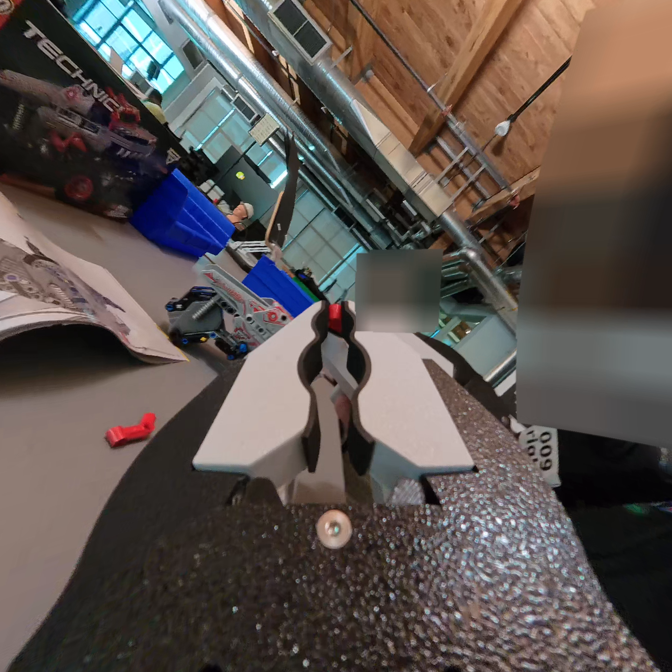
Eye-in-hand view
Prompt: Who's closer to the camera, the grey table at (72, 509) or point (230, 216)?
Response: grey table at (72, 509)

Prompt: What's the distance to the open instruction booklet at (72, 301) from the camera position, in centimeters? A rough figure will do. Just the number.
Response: 14

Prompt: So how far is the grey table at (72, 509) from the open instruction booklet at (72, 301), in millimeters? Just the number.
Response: 95

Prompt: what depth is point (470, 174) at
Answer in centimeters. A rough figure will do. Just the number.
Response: 369

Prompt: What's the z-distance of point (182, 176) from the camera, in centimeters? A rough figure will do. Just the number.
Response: 61

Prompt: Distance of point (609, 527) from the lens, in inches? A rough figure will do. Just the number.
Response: 8

